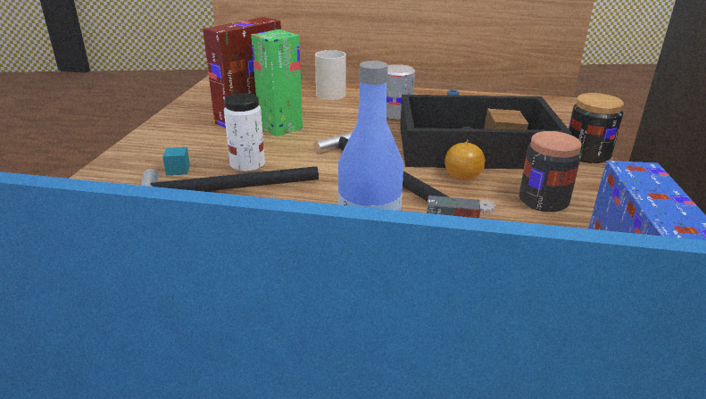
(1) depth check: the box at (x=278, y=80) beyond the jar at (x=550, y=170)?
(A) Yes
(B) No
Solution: (A) Yes
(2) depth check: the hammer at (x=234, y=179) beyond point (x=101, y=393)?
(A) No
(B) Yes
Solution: (B) Yes
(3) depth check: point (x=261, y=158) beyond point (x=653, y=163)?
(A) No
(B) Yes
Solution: (B) Yes
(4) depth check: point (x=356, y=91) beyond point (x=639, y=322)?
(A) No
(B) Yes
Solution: (B) Yes
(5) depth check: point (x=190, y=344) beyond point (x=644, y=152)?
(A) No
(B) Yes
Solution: (A) No
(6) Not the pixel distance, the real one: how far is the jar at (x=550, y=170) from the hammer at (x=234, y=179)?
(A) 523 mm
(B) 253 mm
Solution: (A) 523 mm
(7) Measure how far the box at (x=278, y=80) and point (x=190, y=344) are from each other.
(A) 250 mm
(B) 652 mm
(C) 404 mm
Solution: (B) 652 mm
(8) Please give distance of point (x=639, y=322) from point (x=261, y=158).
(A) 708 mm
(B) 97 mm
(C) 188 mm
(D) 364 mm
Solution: (A) 708 mm
